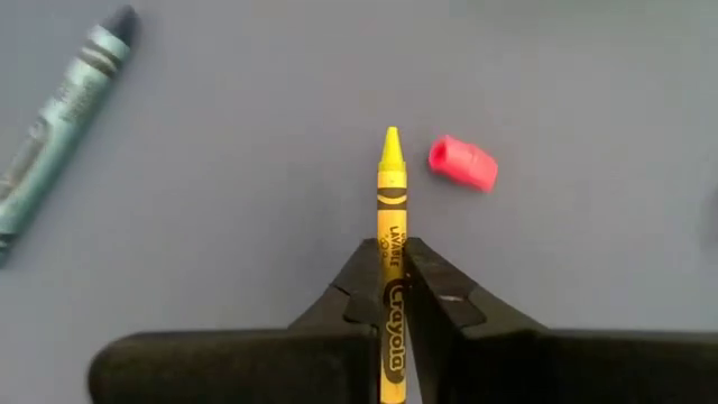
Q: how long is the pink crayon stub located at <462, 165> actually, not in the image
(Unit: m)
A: approx. 0.025 m
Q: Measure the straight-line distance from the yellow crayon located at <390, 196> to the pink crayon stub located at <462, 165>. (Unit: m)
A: approx. 0.029 m
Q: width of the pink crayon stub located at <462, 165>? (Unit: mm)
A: approx. 14 mm
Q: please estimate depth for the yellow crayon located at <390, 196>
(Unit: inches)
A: approx. 4.1 in
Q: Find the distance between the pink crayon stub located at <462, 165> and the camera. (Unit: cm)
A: approx. 11.6 cm
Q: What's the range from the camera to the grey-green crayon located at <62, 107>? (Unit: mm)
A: approx. 110 mm
